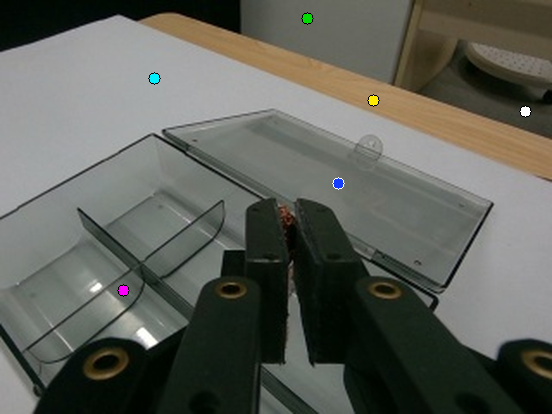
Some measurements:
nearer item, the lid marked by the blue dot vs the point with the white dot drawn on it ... The lid marked by the blue dot
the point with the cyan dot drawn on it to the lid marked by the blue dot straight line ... 22.5 centimeters
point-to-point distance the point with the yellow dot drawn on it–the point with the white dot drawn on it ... 147.7 centimeters
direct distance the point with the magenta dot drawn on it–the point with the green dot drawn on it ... 139.4 centimeters
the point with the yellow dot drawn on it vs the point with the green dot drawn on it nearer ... The point with the yellow dot drawn on it
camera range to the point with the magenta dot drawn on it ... 18.0 centimeters
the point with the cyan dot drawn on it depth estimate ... 36.5 centimeters
